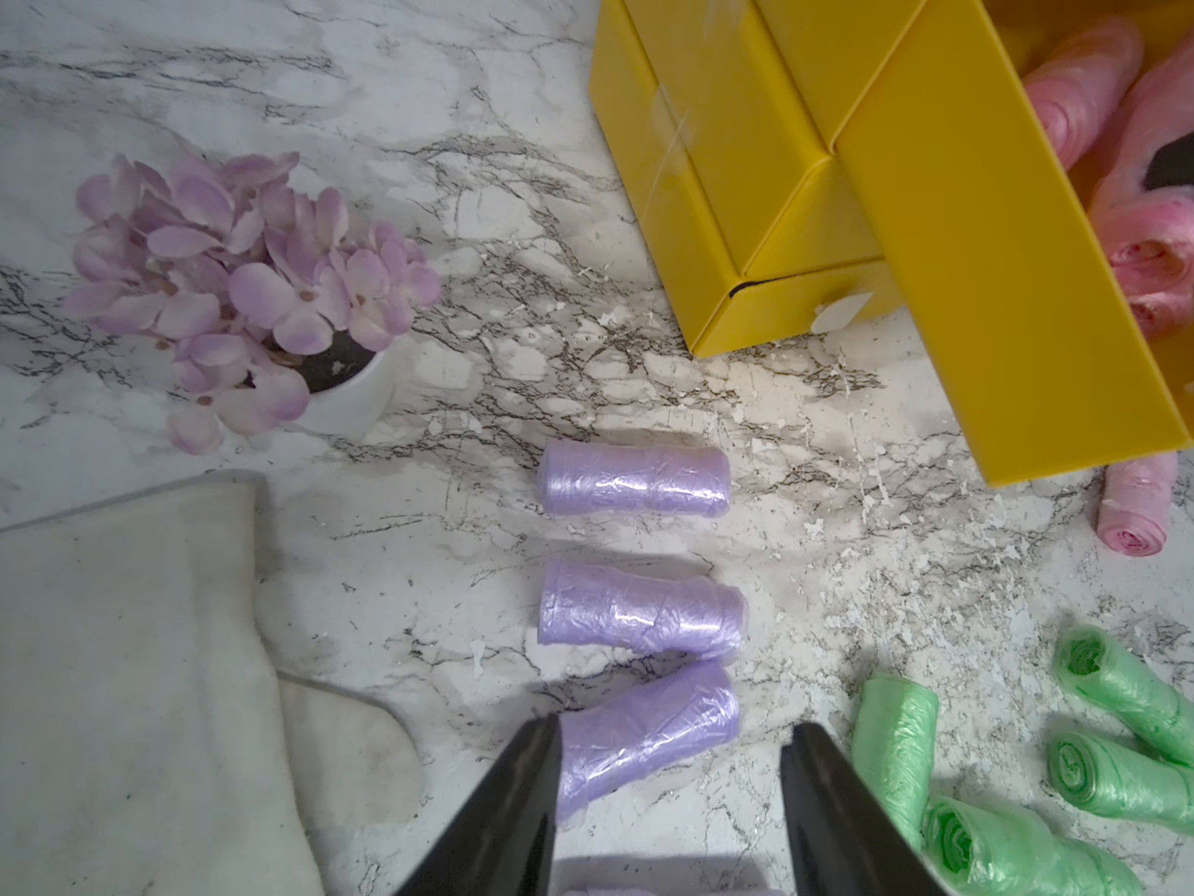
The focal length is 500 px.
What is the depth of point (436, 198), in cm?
30.5
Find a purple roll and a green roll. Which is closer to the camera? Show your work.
Purple roll: pixel (592, 477), depth ≈ 25.1 cm
Green roll: pixel (1100, 670), depth ≈ 31.1 cm
Comparison: 25.1 < 31.1
Closer: purple roll
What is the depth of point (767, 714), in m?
0.270
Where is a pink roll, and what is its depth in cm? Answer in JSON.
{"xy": [1134, 511], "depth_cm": 36.3}
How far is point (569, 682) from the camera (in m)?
0.247
